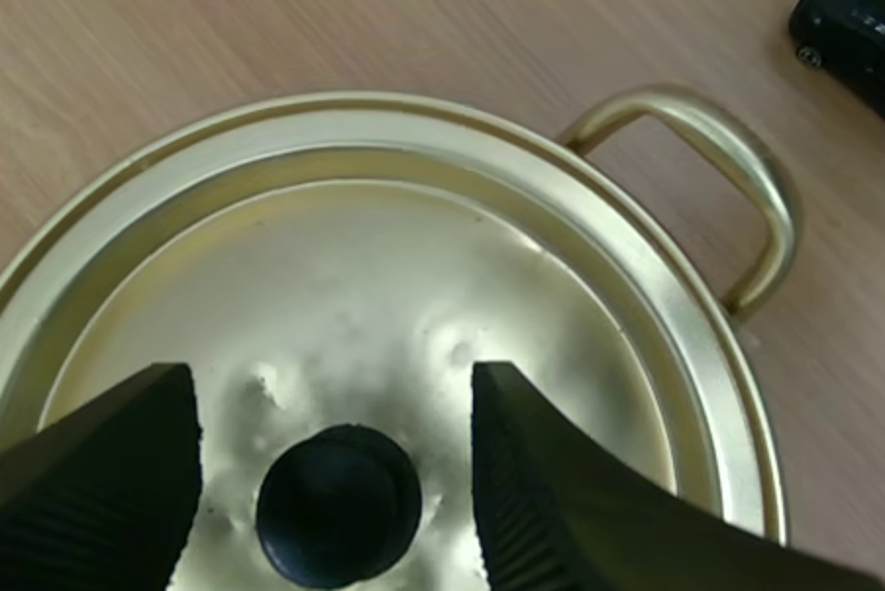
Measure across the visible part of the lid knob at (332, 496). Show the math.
Physical size ~ 2.6 cm
Endpoints: (304, 440), (372, 577)
Size in the image = sqrt((372 - 304)**2 + (577 - 440)**2) = 153 px
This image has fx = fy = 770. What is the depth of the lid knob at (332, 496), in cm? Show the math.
Depth = focal length * physical size / size in the image = 770 * 2.6 / 153 = 13.1 cm
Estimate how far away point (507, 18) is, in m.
0.261
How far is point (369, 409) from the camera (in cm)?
15.7
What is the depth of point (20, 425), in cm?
16.0
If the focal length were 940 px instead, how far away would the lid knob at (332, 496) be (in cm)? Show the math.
Depth = focal length * physical size / size in the image = 940 * 2.6 / 153 = 16.0 cm
